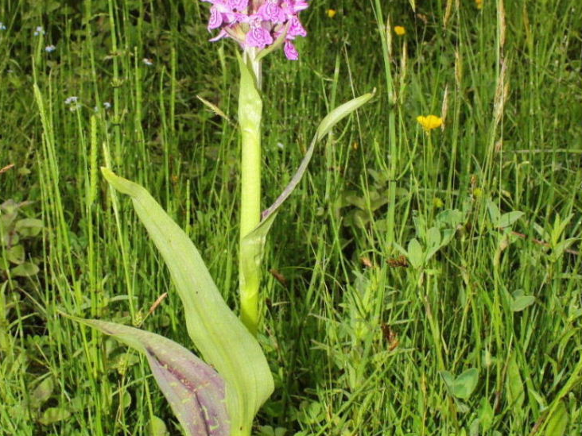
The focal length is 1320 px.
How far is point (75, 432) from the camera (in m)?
0.797
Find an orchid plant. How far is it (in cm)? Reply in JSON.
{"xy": [222, 334], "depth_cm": 65.0}
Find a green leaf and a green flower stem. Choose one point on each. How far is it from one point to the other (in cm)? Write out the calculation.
Green leaf: at (206, 312), depth ≈ 64.7 cm
Green flower stem: at (250, 185), depth ≈ 67.7 cm
Difference in the image plane ≈ 6.7 cm
Depth difference = 67.7 − 64.7 = 3.0 cm
Distance = √(difference in the image plane² + depth difference²) = √(6.7² + 3.0²) = 7.3 cm
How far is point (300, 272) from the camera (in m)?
0.952
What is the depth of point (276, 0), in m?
0.662
